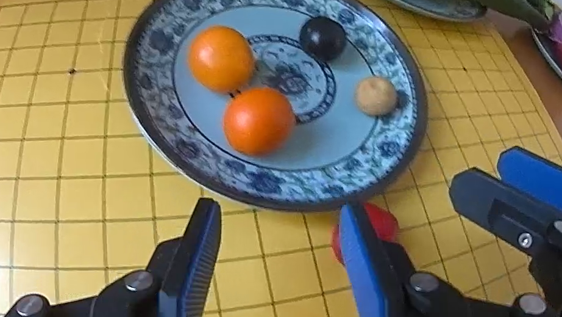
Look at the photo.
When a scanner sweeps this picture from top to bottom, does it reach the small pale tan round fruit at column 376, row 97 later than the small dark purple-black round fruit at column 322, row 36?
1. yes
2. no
1
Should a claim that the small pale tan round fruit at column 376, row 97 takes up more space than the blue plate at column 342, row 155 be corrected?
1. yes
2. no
1
